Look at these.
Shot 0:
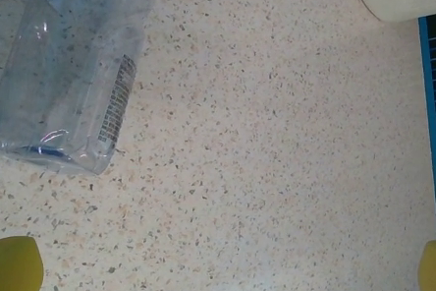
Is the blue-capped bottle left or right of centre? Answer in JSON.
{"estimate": "left"}
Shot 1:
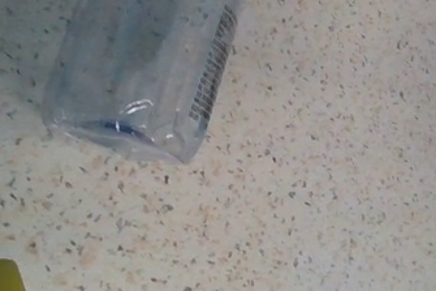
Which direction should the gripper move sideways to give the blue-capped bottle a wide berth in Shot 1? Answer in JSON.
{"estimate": "right"}
